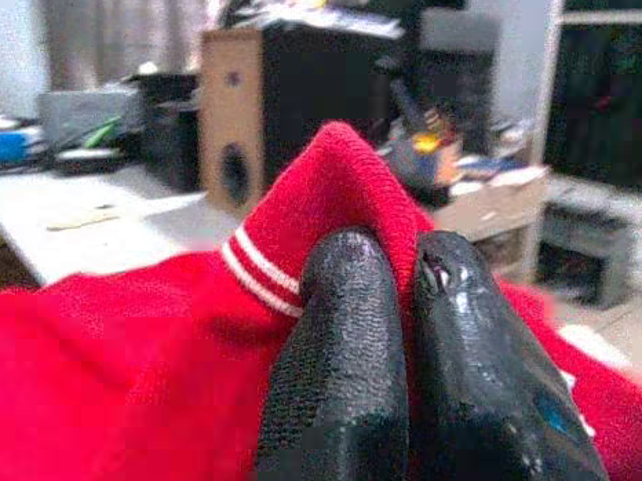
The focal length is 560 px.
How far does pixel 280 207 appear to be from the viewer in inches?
4.07

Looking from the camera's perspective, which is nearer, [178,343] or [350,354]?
[350,354]

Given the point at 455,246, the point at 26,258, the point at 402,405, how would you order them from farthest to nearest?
the point at 26,258
the point at 455,246
the point at 402,405

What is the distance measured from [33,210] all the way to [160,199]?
8.07 inches

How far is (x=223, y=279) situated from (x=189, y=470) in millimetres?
34

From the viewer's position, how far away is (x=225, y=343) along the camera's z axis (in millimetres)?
105

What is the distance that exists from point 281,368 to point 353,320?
10 millimetres

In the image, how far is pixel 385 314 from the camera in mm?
70

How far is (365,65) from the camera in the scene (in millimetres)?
924

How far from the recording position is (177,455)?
103 mm

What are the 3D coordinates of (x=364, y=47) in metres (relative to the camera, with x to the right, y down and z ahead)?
(0.072, -0.320, 0.913)

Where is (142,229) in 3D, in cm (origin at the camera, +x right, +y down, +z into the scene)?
(-28.1, -1.8, 90.3)

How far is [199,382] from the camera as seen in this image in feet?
0.341

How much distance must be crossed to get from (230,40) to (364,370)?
0.918 m

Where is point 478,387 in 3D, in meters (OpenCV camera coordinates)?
(0.017, 0.016, 0.060)

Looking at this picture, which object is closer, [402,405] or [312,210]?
[402,405]

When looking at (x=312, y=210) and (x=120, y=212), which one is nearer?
(x=312, y=210)

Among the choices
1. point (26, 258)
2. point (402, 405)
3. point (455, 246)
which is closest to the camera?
point (402, 405)

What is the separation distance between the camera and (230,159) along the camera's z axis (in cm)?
95.6

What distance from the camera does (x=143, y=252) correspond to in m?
0.828

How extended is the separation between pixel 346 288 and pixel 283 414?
18 mm

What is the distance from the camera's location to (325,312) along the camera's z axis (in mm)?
71

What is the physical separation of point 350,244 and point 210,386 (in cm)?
4.2
